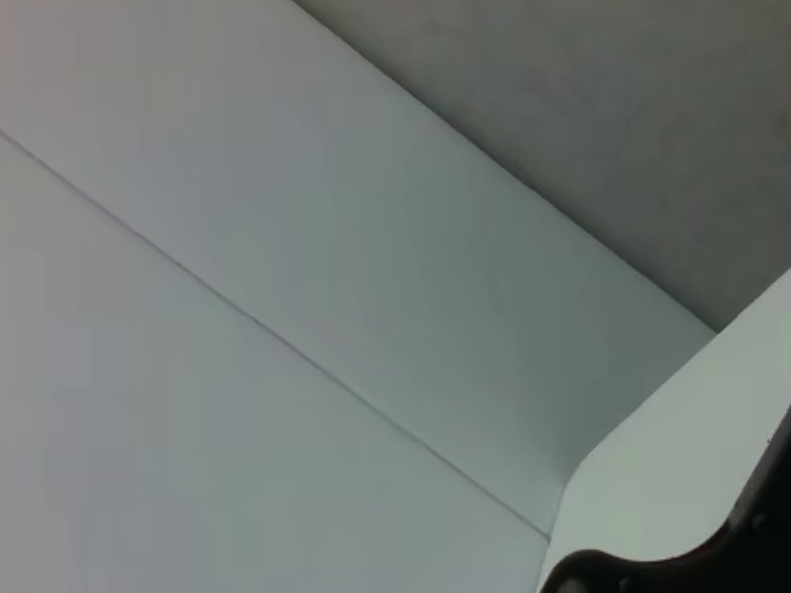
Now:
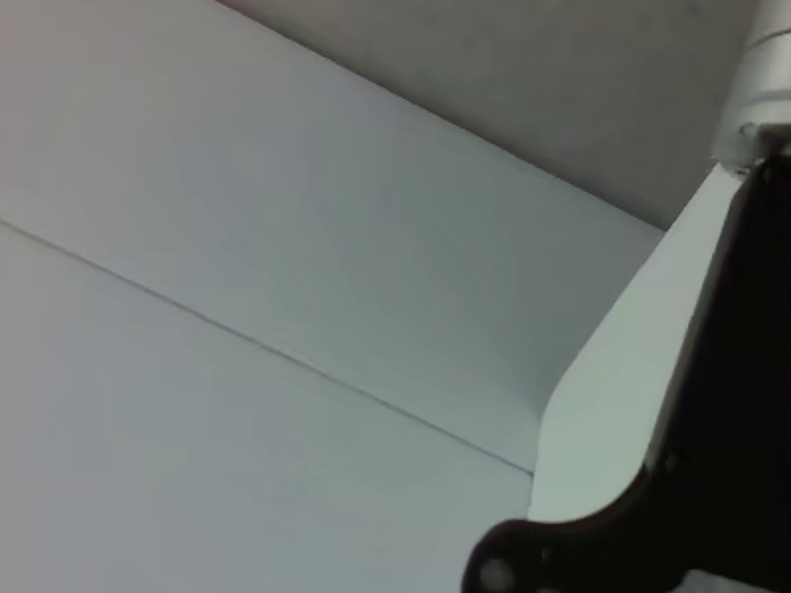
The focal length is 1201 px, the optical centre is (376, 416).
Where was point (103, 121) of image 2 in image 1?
[197, 119]
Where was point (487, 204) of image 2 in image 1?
[547, 270]
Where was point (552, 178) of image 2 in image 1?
[614, 258]
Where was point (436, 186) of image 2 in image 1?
[501, 243]
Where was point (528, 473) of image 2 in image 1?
[545, 535]
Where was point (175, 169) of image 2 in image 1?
[256, 177]
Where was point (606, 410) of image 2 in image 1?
[635, 488]
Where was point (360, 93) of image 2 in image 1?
[444, 141]
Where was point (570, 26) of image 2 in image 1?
[660, 115]
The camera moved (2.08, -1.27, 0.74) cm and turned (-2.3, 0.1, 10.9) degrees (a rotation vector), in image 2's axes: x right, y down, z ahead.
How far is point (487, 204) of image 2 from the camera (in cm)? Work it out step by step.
Match in image 1: (547, 270)
Lens distortion: small
Corrected for the turn = (547, 270) rotated by (2.3, -0.1, -10.9) degrees = (510, 191)
Shift in x = 510 - 487 = 23 px
Pixels from centre = 510 - 376 = 134 px
Depth = (focal length · move right - pixels from centre · move ahead) / shift = (1201 · 2.08 - 134 · 0.74) / 23 = (2498.08 - 99.16) / 23 = 2398.92 / 23 = 104.3 cm
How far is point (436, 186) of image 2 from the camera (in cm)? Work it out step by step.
Match in image 1: (501, 243)
Lens distortion: small
Corrected for the turn = (501, 243) rotated by (2.3, -0.1, -10.9) degrees = (460, 173)
Shift in x = 460 - 436 = 24 px
Pixels from centre = 460 - 376 = 84 px
Depth = (focal length · move right - pixels from centre · move ahead) / shift = (1201 · 2.08 - 84 · 0.74) / 24 = (2498.08 - 62.16) / 24 = 2435.92 / 24 = 101.5 cm
